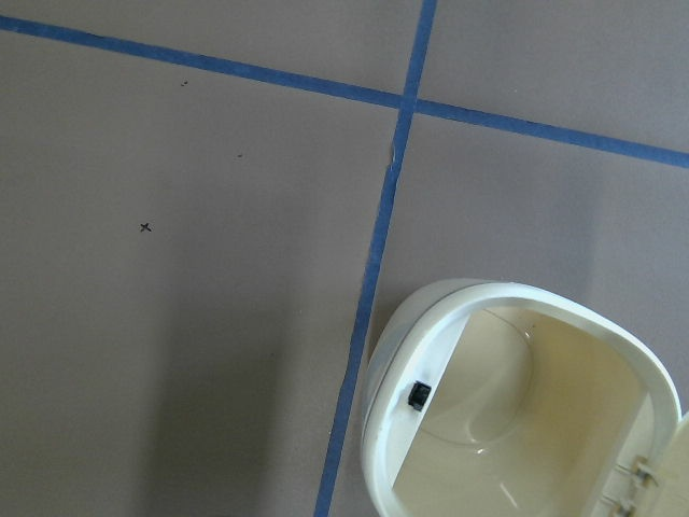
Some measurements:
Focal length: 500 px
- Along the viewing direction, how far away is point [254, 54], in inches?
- Approximately 14.0 inches.
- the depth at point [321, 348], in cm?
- It's 35.8 centimeters away.
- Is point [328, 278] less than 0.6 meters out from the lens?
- Yes
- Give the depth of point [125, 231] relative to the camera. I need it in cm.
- 35.8 centimeters from the camera.
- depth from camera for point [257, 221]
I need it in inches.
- About 14.1 inches from the camera.
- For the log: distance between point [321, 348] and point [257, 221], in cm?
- About 10.2 centimeters, straight-line.
